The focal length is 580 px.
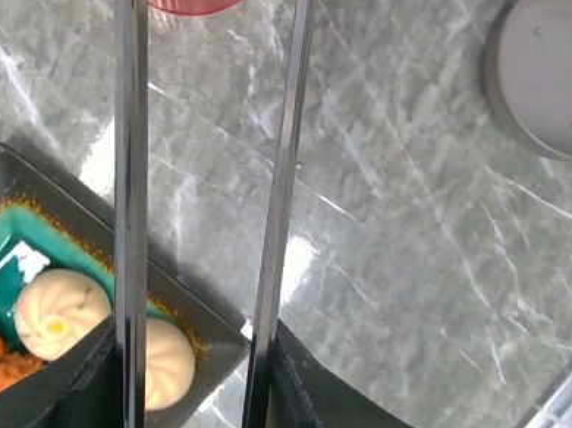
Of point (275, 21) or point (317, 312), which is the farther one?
point (317, 312)

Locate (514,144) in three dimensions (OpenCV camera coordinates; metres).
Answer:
(0.150, -0.045, 0.402)

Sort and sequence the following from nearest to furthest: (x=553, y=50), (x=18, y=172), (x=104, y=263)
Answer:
(x=18, y=172) → (x=104, y=263) → (x=553, y=50)

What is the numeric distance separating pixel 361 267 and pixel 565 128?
0.504 ft

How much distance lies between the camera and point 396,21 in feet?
1.229

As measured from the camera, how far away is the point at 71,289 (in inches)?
13.07

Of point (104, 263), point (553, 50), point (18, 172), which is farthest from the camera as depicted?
point (553, 50)

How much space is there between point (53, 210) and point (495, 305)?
30.9 cm

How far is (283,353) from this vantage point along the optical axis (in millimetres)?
112

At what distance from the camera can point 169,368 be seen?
0.341 m

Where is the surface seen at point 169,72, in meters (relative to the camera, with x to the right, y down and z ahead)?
(-0.072, -0.087, 0.356)

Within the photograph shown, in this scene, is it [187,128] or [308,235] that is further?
[308,235]

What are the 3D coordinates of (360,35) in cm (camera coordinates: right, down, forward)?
(4.5, -11.0, 37.2)

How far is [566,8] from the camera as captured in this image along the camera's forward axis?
1.267ft

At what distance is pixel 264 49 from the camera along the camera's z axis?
0.364 metres

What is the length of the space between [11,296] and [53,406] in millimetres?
307

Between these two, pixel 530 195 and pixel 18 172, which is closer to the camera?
pixel 18 172

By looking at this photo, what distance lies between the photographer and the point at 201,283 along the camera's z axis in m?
0.384

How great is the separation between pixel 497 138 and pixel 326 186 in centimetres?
11.8

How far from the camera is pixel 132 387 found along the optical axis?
127 mm

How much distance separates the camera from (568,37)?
388 millimetres

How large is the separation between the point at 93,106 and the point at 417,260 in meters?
0.238

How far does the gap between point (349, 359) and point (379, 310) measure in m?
0.042
